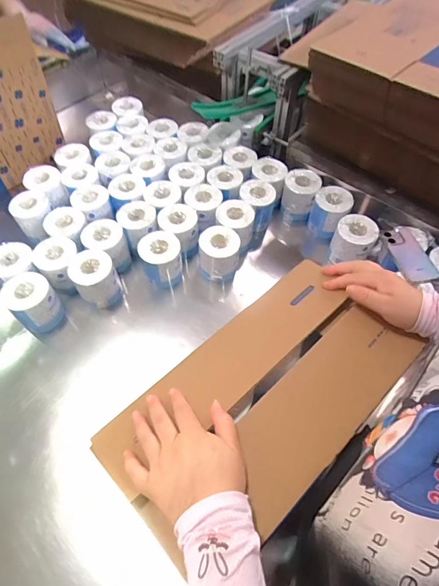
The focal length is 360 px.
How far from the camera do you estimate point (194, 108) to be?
1023 millimetres

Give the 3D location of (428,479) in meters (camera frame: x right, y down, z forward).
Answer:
(0.134, 0.120, 0.231)

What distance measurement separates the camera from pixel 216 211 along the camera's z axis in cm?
95.7

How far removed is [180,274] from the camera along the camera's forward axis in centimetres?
94.5

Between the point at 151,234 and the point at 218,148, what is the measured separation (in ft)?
1.273

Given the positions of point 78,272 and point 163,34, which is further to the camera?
point 163,34

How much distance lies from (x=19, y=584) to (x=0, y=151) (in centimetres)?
102.8

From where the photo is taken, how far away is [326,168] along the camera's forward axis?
106.3 cm

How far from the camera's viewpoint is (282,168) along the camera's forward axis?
3.562 feet

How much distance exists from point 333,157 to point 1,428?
118.7 cm

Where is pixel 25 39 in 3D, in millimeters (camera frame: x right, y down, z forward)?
(-468, -610, 865)

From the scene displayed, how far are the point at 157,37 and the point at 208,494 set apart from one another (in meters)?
1.390

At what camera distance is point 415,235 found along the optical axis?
3.134ft

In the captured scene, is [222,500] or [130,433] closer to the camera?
[222,500]

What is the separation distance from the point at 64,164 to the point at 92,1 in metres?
0.608

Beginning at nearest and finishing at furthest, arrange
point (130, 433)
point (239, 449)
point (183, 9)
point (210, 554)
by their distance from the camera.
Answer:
point (210, 554) → point (239, 449) → point (130, 433) → point (183, 9)

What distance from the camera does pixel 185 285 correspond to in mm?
969

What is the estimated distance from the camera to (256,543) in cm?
31.4

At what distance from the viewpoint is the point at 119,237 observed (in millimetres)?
885

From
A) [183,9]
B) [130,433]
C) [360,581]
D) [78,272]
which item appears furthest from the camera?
[183,9]

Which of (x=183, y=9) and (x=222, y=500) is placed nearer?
(x=222, y=500)

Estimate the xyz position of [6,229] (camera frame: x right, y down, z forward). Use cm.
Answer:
(-70.4, -20.9, 118.7)

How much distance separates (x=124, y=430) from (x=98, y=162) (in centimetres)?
86.0
